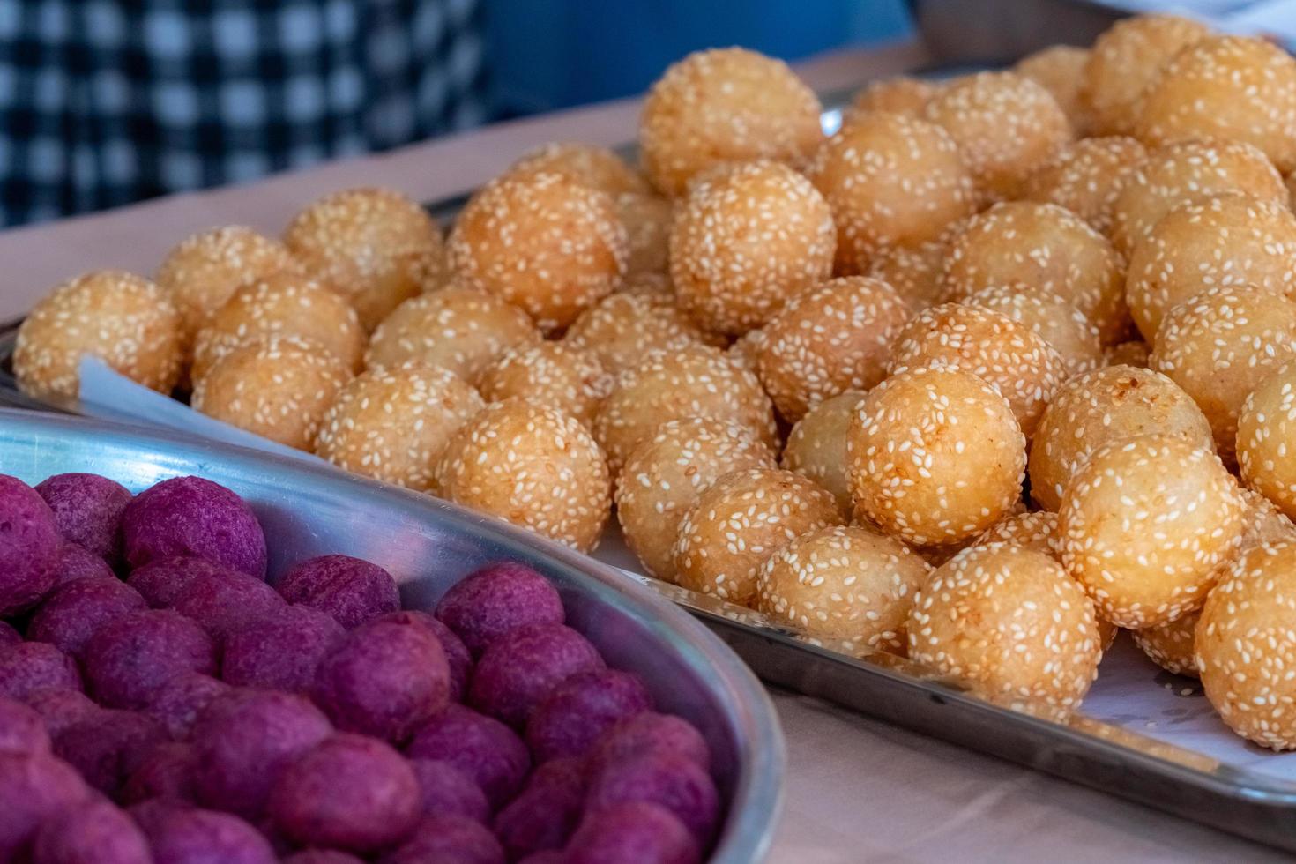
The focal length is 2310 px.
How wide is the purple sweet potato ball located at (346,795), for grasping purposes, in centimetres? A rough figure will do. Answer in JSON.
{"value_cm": 3}
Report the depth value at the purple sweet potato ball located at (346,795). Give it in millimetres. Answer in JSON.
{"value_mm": 494}
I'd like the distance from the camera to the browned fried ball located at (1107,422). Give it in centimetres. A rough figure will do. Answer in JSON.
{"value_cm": 64}
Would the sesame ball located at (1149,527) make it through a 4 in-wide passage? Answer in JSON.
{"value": true}
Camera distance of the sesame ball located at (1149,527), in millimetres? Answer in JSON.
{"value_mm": 606}
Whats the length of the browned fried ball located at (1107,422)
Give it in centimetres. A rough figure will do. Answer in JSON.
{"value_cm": 5}
